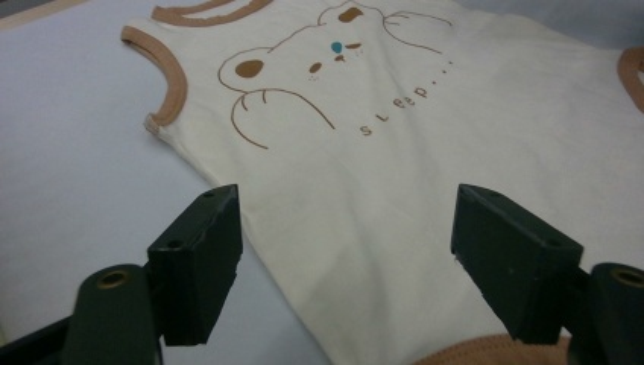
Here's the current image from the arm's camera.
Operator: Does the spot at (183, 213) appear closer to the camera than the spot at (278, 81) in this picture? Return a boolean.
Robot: true
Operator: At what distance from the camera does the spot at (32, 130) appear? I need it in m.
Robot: 0.219 m
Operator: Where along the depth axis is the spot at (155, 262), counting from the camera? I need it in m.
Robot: 0.065 m
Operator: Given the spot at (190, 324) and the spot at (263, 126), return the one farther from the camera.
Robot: the spot at (263, 126)
